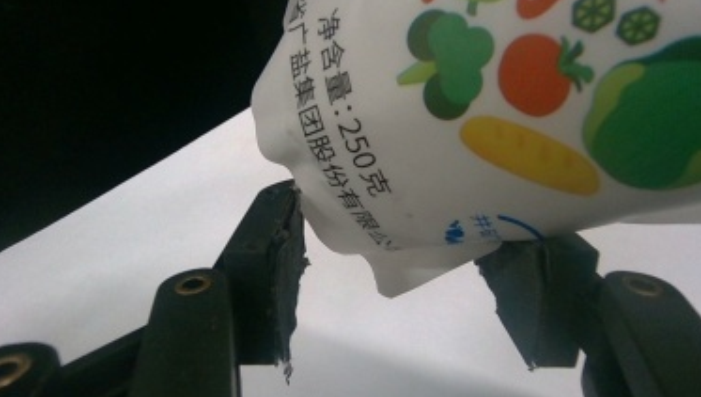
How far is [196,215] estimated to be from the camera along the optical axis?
0.299 m

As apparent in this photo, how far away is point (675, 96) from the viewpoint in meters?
0.048

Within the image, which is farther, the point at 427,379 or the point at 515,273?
the point at 427,379

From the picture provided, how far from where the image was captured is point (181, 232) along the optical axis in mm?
285

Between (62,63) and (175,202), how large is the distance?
838 mm

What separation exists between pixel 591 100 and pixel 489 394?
0.120 m

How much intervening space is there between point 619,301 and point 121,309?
0.245 metres

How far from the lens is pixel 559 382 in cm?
13.7

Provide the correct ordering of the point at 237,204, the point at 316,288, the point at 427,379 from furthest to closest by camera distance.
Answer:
1. the point at 237,204
2. the point at 316,288
3. the point at 427,379

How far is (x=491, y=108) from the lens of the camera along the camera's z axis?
0.060m

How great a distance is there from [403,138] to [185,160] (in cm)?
36.8

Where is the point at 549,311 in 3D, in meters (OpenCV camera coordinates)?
(0.036, 0.021, 0.074)

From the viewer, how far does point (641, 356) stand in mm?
54

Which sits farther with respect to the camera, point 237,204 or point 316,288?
point 237,204

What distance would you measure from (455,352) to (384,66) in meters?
0.126

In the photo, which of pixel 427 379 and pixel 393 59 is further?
pixel 427 379

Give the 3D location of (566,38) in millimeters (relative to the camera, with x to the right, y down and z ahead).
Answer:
(28, -21, 52)

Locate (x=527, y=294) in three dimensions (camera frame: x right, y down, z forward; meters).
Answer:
(0.034, 0.018, 0.078)

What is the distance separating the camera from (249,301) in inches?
2.94

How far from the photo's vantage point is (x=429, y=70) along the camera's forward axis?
0.062 meters

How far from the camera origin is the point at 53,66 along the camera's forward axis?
2.970ft

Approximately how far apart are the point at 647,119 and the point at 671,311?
0.099ft

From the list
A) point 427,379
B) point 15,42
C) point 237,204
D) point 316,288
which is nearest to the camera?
point 427,379
